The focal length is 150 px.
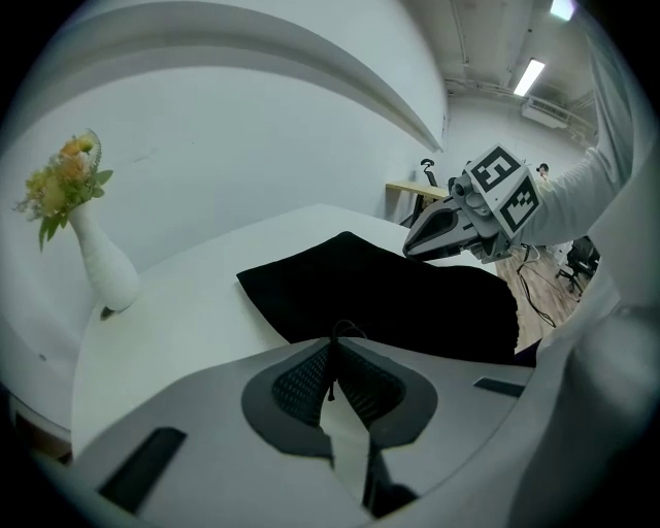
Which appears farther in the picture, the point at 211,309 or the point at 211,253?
the point at 211,253

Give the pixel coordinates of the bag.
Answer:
(382, 300)

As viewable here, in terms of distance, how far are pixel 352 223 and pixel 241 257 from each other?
292mm

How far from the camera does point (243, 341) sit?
15.1 centimetres

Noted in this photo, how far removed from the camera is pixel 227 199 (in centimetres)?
49.7

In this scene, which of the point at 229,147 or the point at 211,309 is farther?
the point at 229,147

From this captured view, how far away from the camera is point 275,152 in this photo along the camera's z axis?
1.803 feet

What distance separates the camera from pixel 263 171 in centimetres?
55.3

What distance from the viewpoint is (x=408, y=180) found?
1.621 m

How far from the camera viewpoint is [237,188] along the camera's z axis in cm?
50.8

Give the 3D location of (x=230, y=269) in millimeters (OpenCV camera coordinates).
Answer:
(-186, 12, 259)

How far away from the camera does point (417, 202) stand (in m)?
1.593

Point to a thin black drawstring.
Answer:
(344, 327)

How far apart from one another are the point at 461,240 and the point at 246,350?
28.2 cm

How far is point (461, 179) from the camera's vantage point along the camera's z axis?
15.8cm

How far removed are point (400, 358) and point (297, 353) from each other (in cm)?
5.6

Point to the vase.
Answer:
(101, 263)

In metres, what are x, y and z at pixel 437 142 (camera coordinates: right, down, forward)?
(1.840, -2.077, 1.967)

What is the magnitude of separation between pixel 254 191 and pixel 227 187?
0.110m

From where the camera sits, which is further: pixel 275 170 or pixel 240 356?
pixel 275 170
